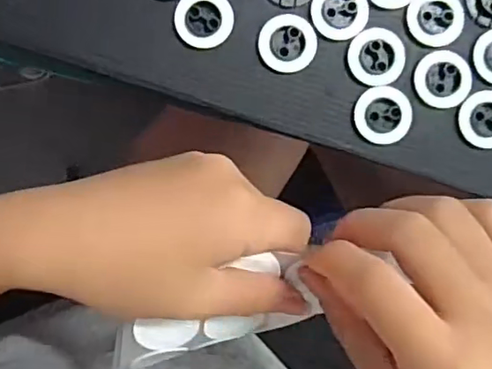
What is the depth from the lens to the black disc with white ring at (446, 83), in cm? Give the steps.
Opposite edges: (412, 79), (472, 79)
Real size parallel to the image plane ~ 3.0 cm
Apparent size = 472 - 412 = 60 px
Focal length ~ 550 px
Distance from the camera = focal length * real size / apparent size = 550 * 3.0 / 60 = 27.5 cm
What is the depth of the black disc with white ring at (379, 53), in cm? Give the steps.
Opposite edges: (345, 57), (405, 57)
Real size parallel to the image plane ~ 3.0 cm
Apparent size = 405 - 345 = 60 px
Distance from the camera = focal length * real size / apparent size = 550 * 3.0 / 60 = 27.5 cm
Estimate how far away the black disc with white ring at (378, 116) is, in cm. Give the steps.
Opposite edges: (352, 116), (412, 116)
Real size parallel to the image plane ~ 3.0 cm
Apparent size = 412 - 352 = 60 px
Distance from the camera = focal length * real size / apparent size = 550 * 3.0 / 60 = 27.5 cm
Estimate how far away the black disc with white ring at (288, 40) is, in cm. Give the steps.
Opposite edges: (257, 44), (317, 44)
Real size parallel to the image plane ~ 3.0 cm
Apparent size = 317 - 257 = 60 px
Distance from the camera = focal length * real size / apparent size = 550 * 3.0 / 60 = 27.5 cm
